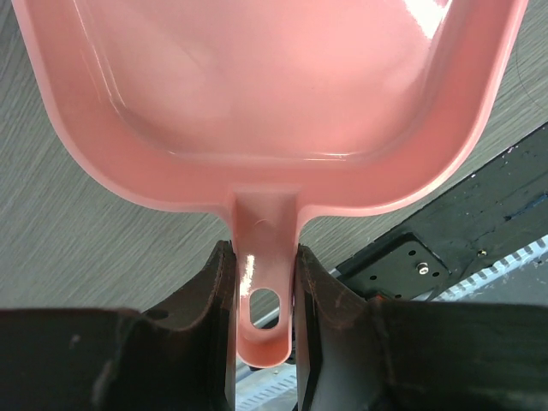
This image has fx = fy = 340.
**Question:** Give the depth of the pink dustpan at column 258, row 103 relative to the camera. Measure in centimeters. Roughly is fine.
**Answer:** 13

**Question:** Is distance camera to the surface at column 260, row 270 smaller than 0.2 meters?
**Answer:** yes

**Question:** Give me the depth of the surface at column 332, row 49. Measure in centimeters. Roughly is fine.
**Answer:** 12

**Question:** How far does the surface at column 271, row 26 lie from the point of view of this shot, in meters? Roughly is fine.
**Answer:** 0.11

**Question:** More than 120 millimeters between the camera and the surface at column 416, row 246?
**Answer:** yes

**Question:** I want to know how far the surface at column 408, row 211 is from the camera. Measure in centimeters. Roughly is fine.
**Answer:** 26

